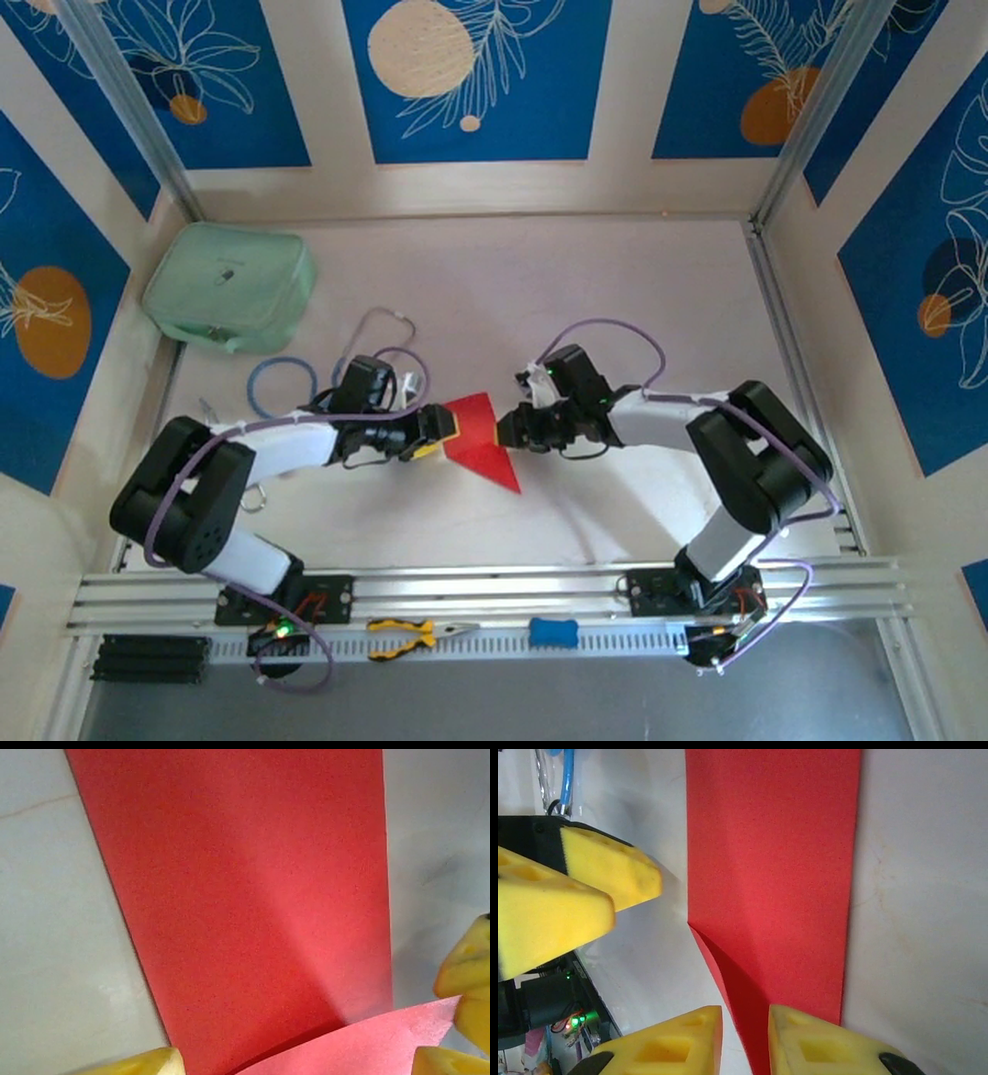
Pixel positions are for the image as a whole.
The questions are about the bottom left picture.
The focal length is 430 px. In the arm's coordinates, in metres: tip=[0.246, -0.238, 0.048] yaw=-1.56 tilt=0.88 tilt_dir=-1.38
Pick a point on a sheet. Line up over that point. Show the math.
Sheet: pixel (247, 866)
Going straight down, the gripper lands at: (202, 1017)
Error right in the picture ≈ 0.017 m
Error up in the picture ≈ 0.038 m
Picture right, in the arm's axes = (cos(yaw), sin(yaw)) = (cos(-1.56), sin(-1.56)) = (0.011, -1.000)
Picture up, in the arm's axes = (-sin(yaw), cos(yaw)) = (1.000, 0.011)
Move = error right × picture right + error up × picture up = 0.017 × (0.011, -1.000) + 0.038 × (1.000, 0.011) = (0.038, -0.017) m
New position = tip + move = (0.246, -0.238) + (0.038, -0.017) = (0.284, -0.255) m
Distance to move = √(0.038² + (-0.017)²) = 0.042 m
Already lined up (within 0.02 m)? 0.042 ≥ 0.02, so no
